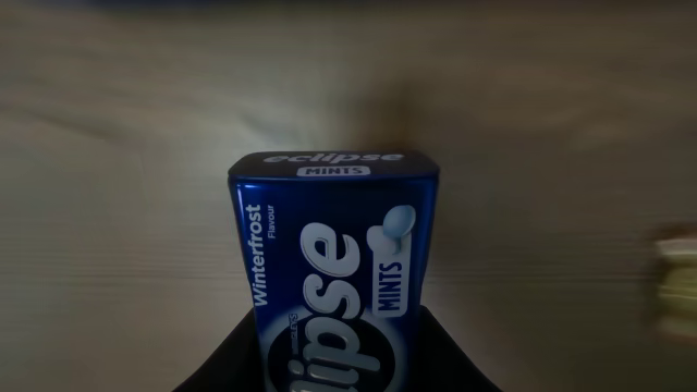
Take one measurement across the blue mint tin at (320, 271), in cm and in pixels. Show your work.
Physical size ~ 3.3 cm
Edge pixels: (246, 271), (424, 271)
Size in the image = 424 - 246 = 178 px
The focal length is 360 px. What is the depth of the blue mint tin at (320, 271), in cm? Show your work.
Distance = focal length * physical size / size in the image = 360 * 3.3 / 178 = 6.7 cm
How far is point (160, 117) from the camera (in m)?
0.19
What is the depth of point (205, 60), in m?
0.19
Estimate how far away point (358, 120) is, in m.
0.19
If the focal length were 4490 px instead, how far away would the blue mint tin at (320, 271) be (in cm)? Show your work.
Distance = focal length * physical size / size in the image = 4490 * 3.3 / 178 = 83.2 cm
